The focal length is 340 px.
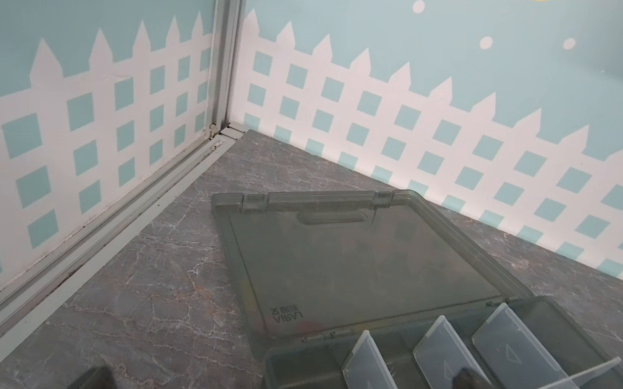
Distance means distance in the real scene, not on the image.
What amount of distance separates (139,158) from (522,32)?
20.14 inches

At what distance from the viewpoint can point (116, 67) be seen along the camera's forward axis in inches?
13.31

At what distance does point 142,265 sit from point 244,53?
0.371 metres

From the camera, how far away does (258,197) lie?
405 mm

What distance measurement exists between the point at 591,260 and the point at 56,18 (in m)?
0.734

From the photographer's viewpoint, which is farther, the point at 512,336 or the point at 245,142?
the point at 245,142

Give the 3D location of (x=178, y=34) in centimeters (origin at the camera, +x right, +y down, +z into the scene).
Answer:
(-17.2, -19.4, 42.3)

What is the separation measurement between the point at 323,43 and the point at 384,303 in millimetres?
356

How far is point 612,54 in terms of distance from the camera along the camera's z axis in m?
0.442

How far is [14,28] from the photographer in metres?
0.226

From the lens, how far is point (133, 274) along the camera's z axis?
0.949 feet

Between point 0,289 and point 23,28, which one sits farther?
point 0,289

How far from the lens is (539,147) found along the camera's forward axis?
0.507m

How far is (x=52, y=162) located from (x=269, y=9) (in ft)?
1.176

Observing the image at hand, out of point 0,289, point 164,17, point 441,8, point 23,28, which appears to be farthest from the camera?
point 441,8

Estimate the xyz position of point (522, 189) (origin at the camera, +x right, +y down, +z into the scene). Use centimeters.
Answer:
(31.0, -0.7, 53.8)

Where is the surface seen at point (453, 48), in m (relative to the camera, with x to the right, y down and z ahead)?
(0.187, -0.183, 0.476)

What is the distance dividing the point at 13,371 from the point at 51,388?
29mm

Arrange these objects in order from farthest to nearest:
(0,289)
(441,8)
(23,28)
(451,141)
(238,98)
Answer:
(238,98) → (451,141) → (441,8) → (0,289) → (23,28)

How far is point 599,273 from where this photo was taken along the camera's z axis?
514 mm

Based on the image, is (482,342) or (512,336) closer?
(512,336)

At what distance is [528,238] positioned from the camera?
568 millimetres

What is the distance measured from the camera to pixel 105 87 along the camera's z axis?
330 mm
